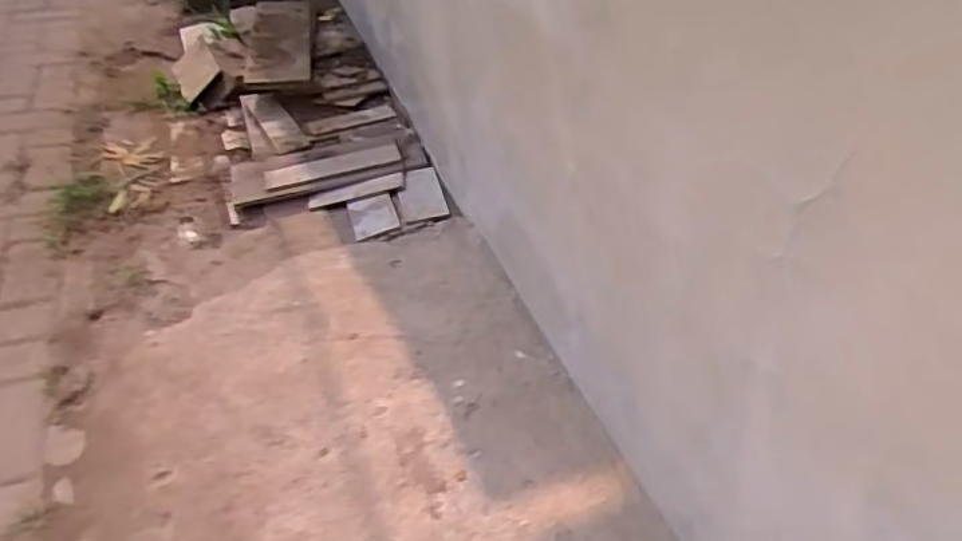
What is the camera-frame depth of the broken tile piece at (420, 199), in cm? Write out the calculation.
Opposite edges: (416, 169), (427, 221)
True size across the line of sight ≈ 10.7 cm
Apparent size = sqrt((427 - 416)^2 + (221 - 169)^2) = 53 px
Focal length ≈ 780 px
Distance from the camera = focal length * true size / apparent size = 780 * 10.7 / 53 = 157.5 cm
